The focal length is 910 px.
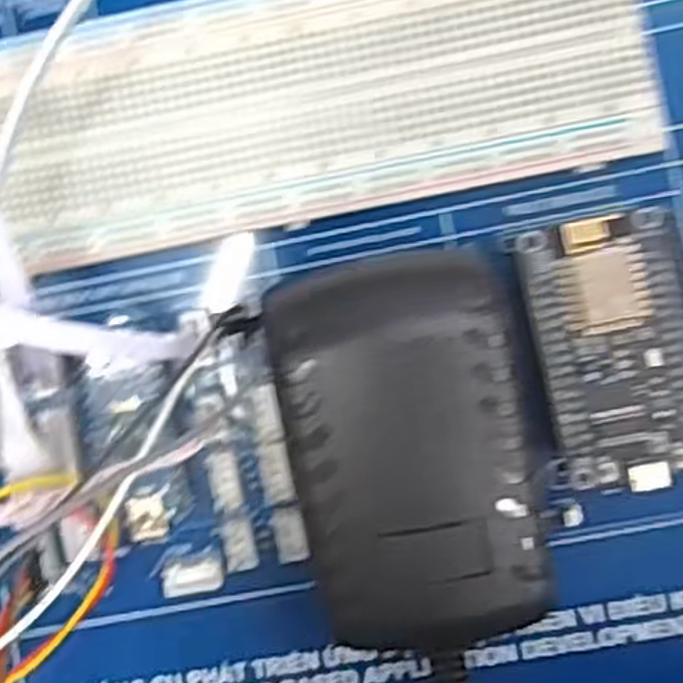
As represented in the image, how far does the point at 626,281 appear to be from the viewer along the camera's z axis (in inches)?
8.15

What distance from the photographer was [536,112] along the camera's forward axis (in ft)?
0.682

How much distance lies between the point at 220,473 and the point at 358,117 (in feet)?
0.288

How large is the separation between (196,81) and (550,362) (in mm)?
100

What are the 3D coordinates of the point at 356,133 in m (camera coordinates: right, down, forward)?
(0.003, -0.047, 0.205)

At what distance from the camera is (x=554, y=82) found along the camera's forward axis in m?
0.207

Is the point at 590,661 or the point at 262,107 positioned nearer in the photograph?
the point at 262,107

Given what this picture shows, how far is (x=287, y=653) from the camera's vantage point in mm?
226

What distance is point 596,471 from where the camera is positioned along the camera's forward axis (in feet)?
0.690

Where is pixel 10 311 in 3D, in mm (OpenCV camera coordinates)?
(-62, -6, 166)

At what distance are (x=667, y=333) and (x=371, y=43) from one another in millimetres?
90

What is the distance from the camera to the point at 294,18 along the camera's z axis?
0.202 metres

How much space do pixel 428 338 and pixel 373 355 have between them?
0.011 meters

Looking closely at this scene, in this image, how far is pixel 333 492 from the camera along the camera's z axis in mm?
186

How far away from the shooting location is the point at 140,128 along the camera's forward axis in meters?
0.203

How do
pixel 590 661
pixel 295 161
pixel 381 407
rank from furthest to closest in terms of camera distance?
pixel 590 661
pixel 295 161
pixel 381 407

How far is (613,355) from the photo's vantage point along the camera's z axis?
0.208 meters

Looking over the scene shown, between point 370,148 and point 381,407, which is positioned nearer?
point 381,407

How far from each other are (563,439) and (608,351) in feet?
0.071

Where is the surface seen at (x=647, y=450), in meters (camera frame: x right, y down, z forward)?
(0.065, 0.023, 0.211)

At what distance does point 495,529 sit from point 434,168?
0.257 feet

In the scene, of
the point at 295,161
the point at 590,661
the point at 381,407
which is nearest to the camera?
the point at 381,407

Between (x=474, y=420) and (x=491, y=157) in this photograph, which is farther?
(x=491, y=157)
